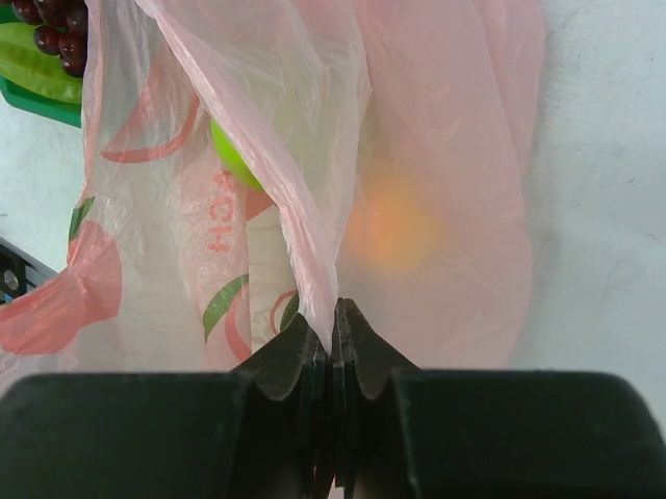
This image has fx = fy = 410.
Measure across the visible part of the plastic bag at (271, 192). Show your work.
True span: about 25.6 cm
Edge pixels: (83, 192), (519, 192)
Span in the image = 519 - 83 = 436 px
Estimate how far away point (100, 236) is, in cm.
22.5
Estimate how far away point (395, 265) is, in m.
0.306
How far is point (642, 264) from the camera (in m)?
0.235
